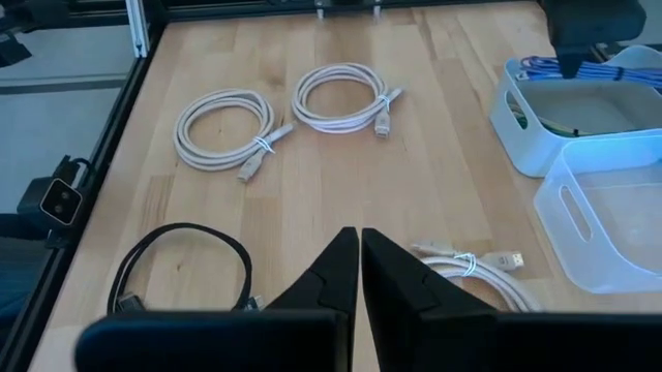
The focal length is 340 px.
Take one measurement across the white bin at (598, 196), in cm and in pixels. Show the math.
Actual size ≈ 15.6 cm
Edge pixels: (598, 140), (598, 292)
Apparent size = 292 - 140 = 152 px
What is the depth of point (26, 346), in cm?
32.2
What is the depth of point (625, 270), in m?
0.281
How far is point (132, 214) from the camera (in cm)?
40.2
